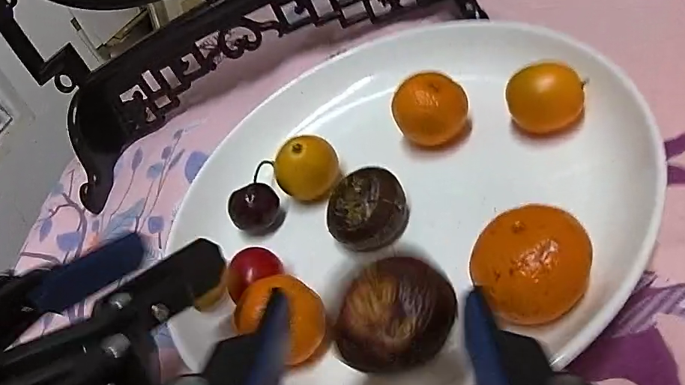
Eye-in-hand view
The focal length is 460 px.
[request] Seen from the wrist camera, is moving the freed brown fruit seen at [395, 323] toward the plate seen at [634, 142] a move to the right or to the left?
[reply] Right.
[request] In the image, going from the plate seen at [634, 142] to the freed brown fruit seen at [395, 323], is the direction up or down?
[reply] Down.
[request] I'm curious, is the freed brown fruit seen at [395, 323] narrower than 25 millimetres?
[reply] Nope.
